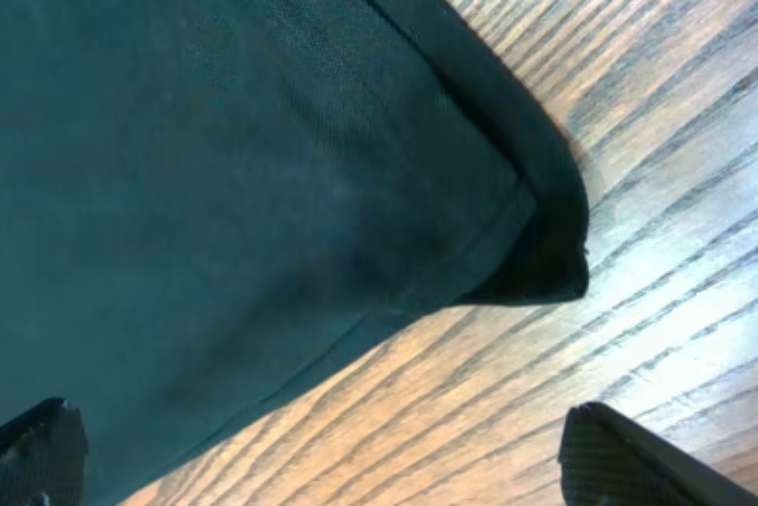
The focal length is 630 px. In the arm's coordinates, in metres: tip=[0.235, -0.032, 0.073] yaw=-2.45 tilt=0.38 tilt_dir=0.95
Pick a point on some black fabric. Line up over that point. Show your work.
Black fabric: pixel (137, 149)
Spot straight below the gripper: (436, 197)
Gap right in the picture ≈ -0.096 m
Gap up in the picture ≈ -0.006 m (measured parallel to the ground, though from here the point appears above the landing spot)
Picture right, in the arm's axes = (cos(yaw), sin(yaw)) = (cos(-2.45), sin(-2.45)) = (-0.770, -0.638)
Picture up, in the arm's axes = (-sin(yaw), cos(yaw)) = (0.638, -0.770)
Move = gap right × picture right + gap up × picture up = -0.096 × (-0.770, -0.638) + (-0.006) × (0.638, -0.770) = (0.070, 0.066) m
New position = tip + move = (0.235, -0.032) + (0.070, 0.066) = (0.305, 0.034) m
Length of the move = √(0.070² + 0.066²) = 0.096 m
Already lined up (within 0.02 m)? 0.096 ≥ 0.02, so no
